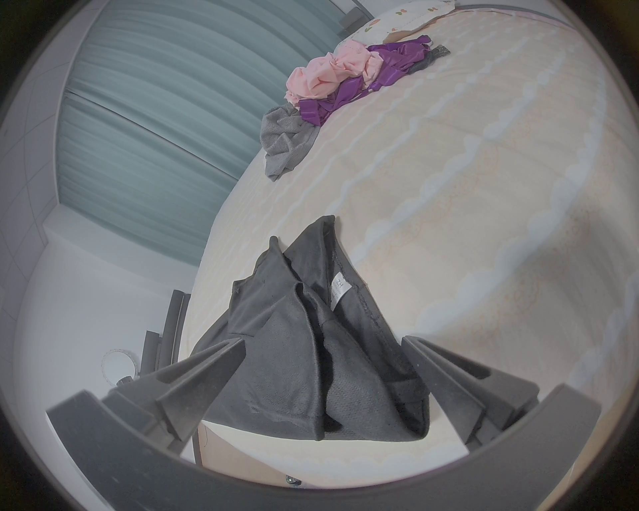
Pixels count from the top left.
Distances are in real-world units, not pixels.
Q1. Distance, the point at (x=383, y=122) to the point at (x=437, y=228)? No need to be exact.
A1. 177 millimeters.

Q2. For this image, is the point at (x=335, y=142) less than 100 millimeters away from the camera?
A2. No.

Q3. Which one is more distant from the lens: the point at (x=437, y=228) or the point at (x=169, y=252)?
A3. The point at (x=169, y=252).

